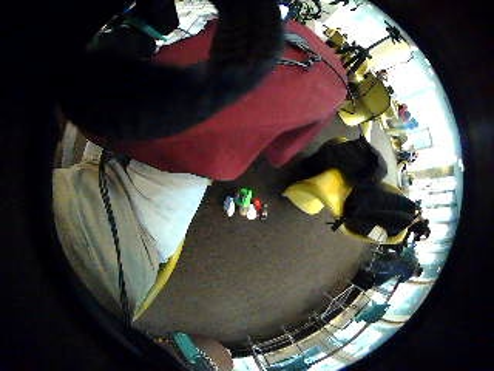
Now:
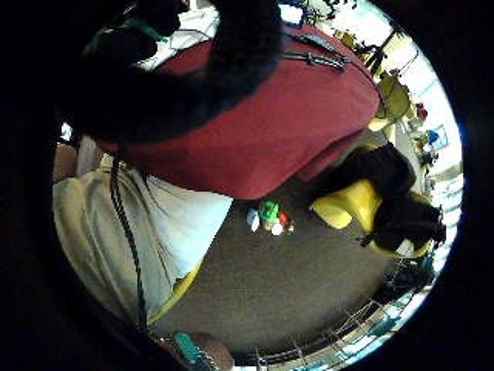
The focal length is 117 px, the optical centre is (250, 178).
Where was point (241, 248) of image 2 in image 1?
[219, 234]
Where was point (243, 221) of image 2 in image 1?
[219, 208]
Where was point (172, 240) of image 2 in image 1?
[153, 224]
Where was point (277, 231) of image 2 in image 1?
[251, 215]
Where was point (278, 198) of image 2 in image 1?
[252, 185]
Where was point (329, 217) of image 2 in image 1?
[302, 203]
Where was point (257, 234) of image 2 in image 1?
[232, 219]
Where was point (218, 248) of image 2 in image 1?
[195, 234]
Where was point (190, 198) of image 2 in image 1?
[167, 183]
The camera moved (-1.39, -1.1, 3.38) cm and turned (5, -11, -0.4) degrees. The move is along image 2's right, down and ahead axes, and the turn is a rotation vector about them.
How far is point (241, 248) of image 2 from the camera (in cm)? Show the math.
Same point in image 1: (219, 234)
Lens distortion: too large to triangulate
Estimated depth ≈ 80.3 cm
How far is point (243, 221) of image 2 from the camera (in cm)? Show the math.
Same point in image 1: (219, 208)
Lens distortion: small
With the camera's turn undone = (219, 208) rotated by (-5, 11, 0.4) degrees = (241, 218)
Parallax in y = 218 - 221 = -3 px, too small to triangulate
Estimated depth ≈ 84.0 cm
